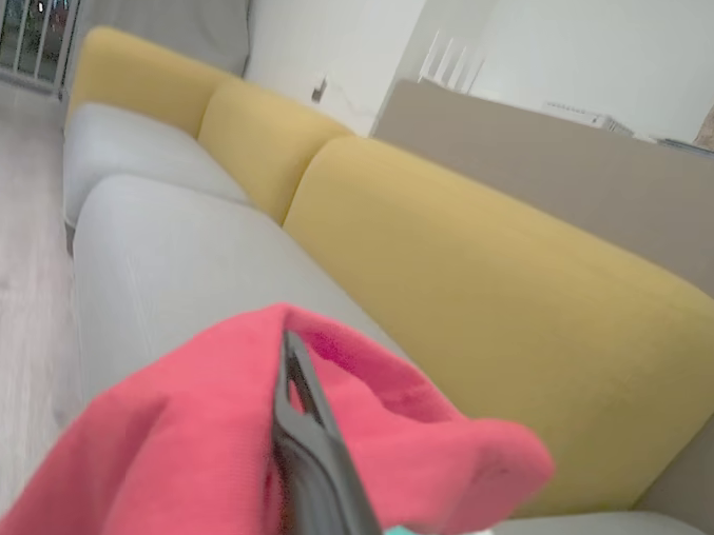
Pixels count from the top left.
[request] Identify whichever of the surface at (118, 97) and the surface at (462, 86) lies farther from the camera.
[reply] The surface at (118, 97).
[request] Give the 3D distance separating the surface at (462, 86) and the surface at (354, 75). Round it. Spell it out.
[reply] Forty-one centimetres.
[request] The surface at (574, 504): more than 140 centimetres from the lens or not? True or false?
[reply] False.
